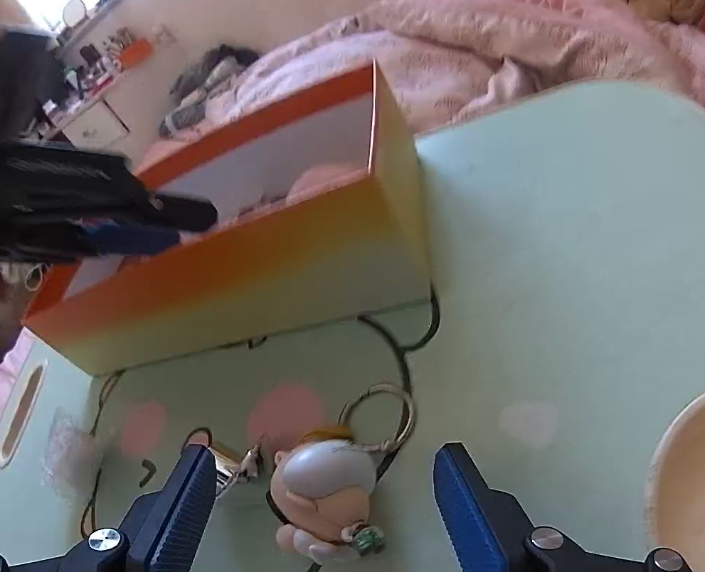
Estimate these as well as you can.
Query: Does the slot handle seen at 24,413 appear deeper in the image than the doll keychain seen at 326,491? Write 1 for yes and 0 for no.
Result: 1
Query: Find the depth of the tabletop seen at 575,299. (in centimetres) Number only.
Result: 15.7
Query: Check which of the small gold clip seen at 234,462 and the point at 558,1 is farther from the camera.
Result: point at 558,1
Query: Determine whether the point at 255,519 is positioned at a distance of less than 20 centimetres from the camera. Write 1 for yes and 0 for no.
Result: 1
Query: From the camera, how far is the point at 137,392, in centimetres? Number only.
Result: 23.3
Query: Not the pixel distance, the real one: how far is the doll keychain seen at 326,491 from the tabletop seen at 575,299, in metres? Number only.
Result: 0.117
